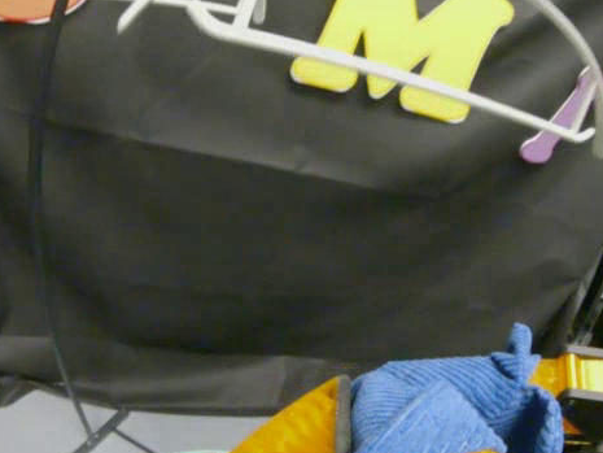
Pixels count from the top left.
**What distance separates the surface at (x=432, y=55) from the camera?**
61.6 centimetres.

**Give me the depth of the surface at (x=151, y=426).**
102.3 centimetres.

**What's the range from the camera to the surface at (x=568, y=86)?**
64.6 centimetres.

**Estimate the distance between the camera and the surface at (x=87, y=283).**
79.6 centimetres.

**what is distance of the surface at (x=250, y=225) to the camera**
76.6 centimetres.

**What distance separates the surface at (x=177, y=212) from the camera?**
73.3 centimetres.

